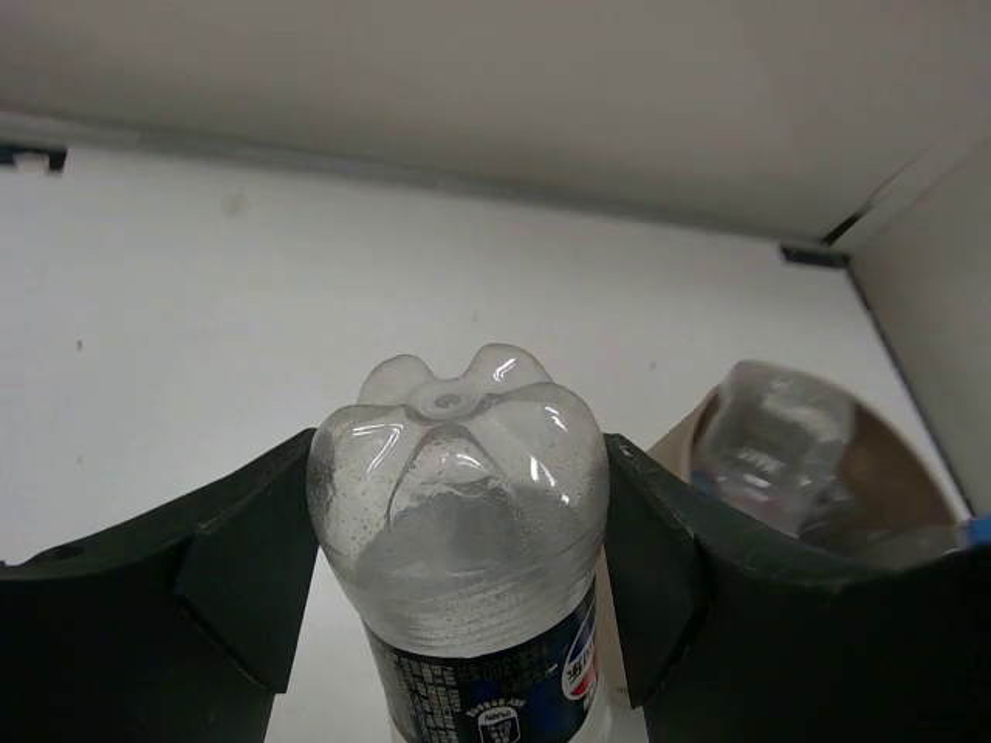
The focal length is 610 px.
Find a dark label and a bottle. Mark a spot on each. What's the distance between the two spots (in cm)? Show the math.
Dark label: at (528, 692), depth ~ 12.7 cm
Bottle: at (459, 491), depth ~ 11.5 cm
Gap in the image plane ~ 4.7 cm
Depth gap = 12.7 - 11.5 = 1.2 cm
Straight-line distance = sqrt(gap in the image plane**2 + depth gap**2) = sqrt(4.7**2 + 1.2**2) = 4.9 cm
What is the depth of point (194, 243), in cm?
57.1
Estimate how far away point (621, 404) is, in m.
0.64
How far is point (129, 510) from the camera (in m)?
0.45
